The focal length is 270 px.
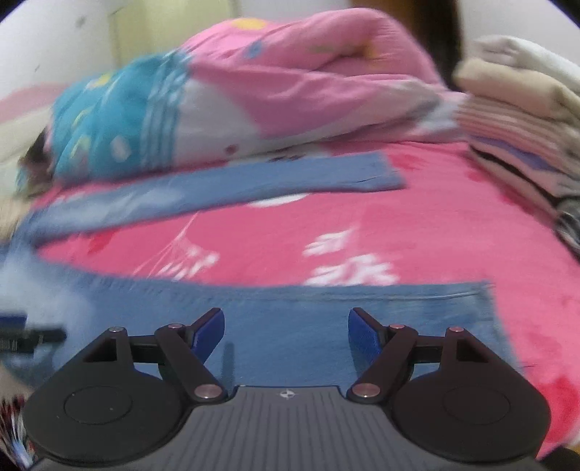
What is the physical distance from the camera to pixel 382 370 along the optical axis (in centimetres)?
6.4

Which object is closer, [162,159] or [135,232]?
[135,232]

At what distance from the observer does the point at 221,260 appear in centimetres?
25.8

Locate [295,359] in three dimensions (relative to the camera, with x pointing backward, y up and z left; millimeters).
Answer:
(-159, -70, -2)

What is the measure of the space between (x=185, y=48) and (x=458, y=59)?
72.42 inches

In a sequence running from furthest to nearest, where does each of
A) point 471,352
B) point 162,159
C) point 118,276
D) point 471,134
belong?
point 162,159 > point 471,134 > point 118,276 > point 471,352

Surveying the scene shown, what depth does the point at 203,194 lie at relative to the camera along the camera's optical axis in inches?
15.51

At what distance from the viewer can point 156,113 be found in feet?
1.393

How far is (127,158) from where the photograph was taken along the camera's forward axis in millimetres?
494

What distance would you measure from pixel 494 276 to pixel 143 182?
0.595 m

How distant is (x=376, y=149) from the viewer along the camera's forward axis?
0.473m

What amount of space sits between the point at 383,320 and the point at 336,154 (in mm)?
378

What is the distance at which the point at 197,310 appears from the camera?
201 millimetres

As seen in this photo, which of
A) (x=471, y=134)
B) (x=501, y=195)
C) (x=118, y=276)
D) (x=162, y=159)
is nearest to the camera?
(x=118, y=276)

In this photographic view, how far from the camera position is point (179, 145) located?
0.465 m

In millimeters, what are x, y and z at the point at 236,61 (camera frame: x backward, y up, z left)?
(-508, 430, 128)

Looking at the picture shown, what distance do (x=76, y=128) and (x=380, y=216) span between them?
96.0 centimetres

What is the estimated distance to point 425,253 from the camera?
224mm

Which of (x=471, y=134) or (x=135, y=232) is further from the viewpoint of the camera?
(x=471, y=134)

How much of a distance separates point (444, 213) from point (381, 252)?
0.120 m

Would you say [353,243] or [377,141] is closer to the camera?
[353,243]

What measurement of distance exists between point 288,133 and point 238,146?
0.097 m

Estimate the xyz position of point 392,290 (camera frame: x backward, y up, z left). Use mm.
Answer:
(-185, -31, -73)
